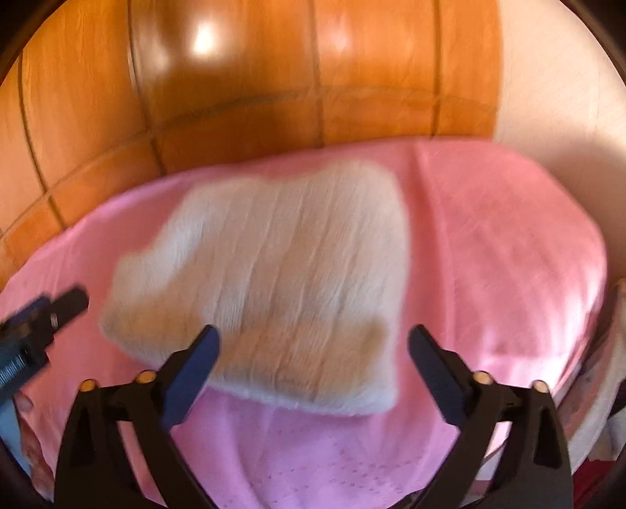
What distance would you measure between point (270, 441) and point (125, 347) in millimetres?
131

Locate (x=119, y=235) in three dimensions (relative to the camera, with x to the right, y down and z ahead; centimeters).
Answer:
(-34.1, -5.0, 32.6)

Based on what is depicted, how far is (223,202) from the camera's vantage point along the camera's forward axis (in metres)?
0.207

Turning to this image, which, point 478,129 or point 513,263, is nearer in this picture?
point 513,263

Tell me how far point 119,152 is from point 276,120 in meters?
0.388

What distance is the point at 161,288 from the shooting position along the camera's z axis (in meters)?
0.164

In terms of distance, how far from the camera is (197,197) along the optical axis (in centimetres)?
21.1

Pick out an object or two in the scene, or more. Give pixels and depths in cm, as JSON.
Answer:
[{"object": "wooden headboard", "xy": [243, 78], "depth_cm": 38.8}]

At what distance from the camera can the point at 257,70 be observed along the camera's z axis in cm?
38.3

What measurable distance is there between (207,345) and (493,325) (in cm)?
22.6

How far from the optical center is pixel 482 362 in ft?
0.498

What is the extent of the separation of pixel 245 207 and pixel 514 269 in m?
0.301

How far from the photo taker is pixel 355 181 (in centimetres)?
21.3

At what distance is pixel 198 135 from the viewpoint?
44.3 cm

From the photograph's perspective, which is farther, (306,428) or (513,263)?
(513,263)

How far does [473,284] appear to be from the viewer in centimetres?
20.1

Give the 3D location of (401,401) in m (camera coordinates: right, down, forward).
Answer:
(0.062, 0.098, 0.143)

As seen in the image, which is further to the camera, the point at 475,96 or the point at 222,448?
the point at 475,96
